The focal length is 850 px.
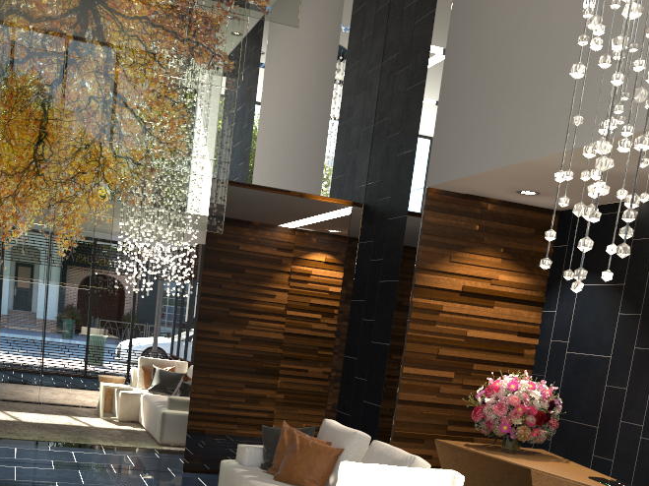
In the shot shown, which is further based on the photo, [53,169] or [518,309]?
[518,309]

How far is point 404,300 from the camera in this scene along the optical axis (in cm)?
752

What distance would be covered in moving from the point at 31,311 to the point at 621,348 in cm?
503

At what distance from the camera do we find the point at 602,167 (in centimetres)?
247

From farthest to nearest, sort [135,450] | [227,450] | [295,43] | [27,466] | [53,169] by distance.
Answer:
[227,450] → [295,43] → [135,450] → [27,466] → [53,169]

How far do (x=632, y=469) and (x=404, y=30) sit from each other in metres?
4.45

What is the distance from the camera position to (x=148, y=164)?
7172 millimetres

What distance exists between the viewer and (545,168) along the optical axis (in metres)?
6.28

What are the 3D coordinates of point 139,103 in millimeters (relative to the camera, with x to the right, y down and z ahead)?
(-1467, -1059, 7177)

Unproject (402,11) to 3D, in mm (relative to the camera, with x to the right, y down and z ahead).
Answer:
(691, -2018, 8631)

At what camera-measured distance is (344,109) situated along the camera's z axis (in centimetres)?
876

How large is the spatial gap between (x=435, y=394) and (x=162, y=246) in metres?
2.86

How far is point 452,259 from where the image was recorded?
24.7 feet

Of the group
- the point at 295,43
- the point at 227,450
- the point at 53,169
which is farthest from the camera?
the point at 227,450

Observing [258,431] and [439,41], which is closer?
[439,41]

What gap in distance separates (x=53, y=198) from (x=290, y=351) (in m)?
5.20

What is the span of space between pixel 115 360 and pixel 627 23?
6.22 m

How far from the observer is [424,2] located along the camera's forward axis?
8.18 m

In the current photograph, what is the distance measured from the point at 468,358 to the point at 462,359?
0.06m

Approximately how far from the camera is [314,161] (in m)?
8.63

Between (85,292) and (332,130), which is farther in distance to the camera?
(332,130)

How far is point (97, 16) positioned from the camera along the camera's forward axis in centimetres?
711

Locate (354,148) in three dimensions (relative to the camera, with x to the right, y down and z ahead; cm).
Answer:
(28, -87, 877)
